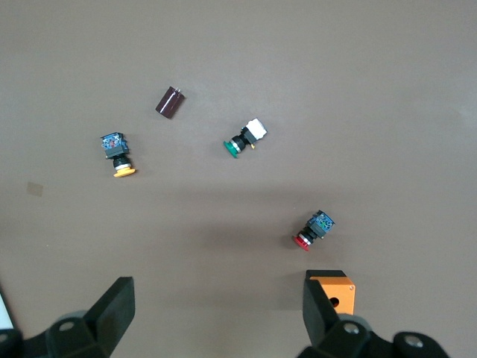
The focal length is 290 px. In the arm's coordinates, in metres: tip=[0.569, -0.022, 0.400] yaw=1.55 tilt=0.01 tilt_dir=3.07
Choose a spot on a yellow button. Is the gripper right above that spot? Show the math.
Yellow button: pixel (117, 153)
Where the gripper would land: (232, 189)
Error right in the image ≈ -0.209 m
Error up in the image ≈ 0.073 m
Image right, in the arm's axes = (cos(yaw), sin(yaw)) = (cos(1.55), sin(1.55)) = (0.021, 1.000)
Image up, in the arm's axes = (-sin(yaw), cos(yaw)) = (-1.000, 0.021)
Move = error right × image right + error up × image up = -0.209 × (0.021, 1.000) + 0.073 × (-1.000, 0.021) = (-0.077, -0.207) m
Target = tip + move = (0.569, -0.022) + (-0.077, -0.207) = (0.492, -0.229) m
Distance to move = √((-0.077)² + (-0.207)²) = 0.221 m
Lined up (within 0.02 m)? 0.221 ≥ 0.02, so no
